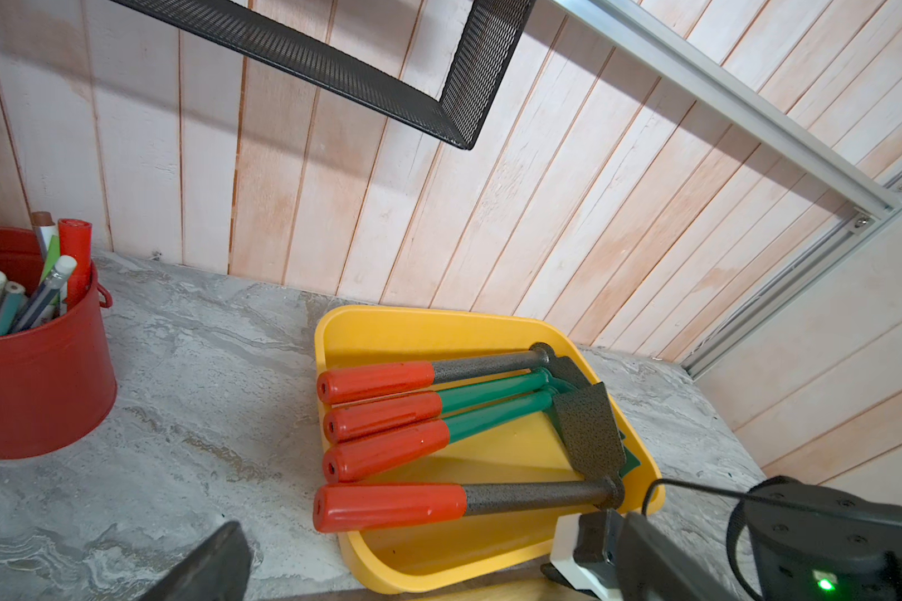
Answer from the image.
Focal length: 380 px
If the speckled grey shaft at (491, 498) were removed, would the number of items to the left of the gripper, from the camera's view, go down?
no
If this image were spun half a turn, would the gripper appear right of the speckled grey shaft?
yes
